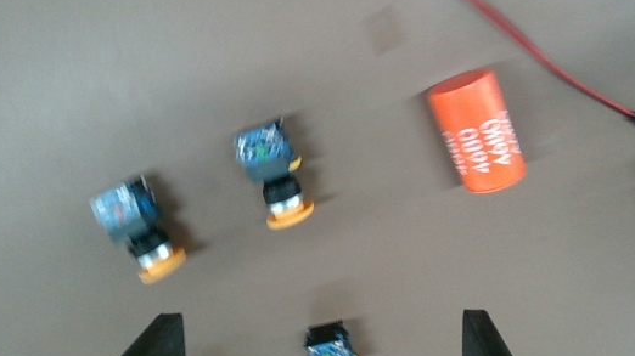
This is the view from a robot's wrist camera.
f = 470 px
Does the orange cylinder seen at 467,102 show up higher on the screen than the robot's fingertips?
yes
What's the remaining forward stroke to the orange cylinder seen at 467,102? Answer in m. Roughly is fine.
roughly 0.16 meters
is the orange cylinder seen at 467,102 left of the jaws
no
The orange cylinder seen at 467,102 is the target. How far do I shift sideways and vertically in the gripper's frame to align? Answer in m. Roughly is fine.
right by 0.08 meters, then up by 0.08 meters
